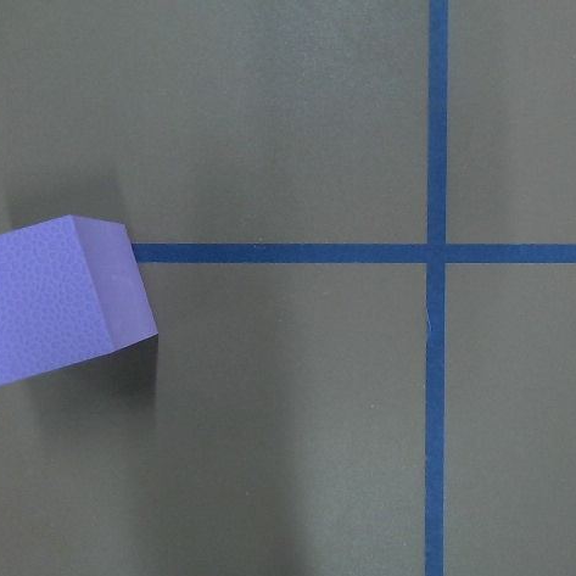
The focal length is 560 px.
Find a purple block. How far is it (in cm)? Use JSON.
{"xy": [50, 297], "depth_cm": 23.3}
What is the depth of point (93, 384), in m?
0.305
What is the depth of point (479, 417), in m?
0.305
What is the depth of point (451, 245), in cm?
30.2
